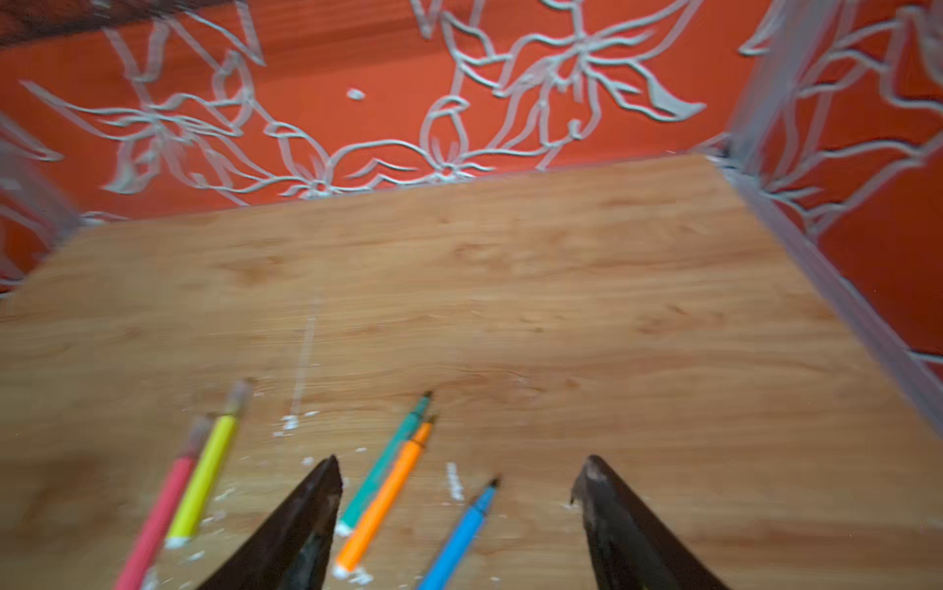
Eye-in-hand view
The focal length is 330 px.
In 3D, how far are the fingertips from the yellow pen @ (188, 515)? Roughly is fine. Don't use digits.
Thirty-two centimetres.
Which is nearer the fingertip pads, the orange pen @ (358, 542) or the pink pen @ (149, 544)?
The orange pen.
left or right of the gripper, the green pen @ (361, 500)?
Left.
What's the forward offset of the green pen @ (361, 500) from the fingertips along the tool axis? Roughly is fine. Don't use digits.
Eleven centimetres.
